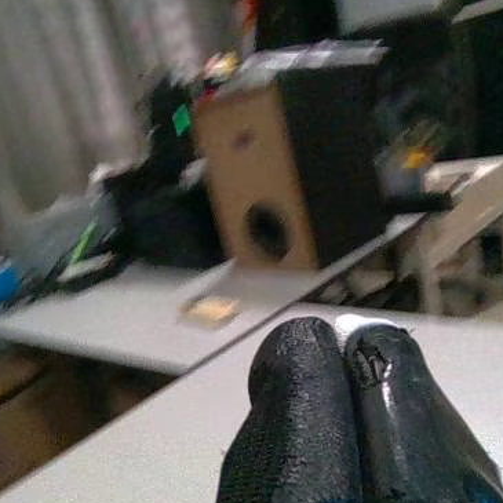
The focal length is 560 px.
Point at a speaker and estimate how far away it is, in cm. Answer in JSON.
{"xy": [288, 145], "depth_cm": 92.1}
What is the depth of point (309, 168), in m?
0.955
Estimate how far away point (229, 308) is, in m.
0.897
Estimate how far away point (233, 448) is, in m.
0.071
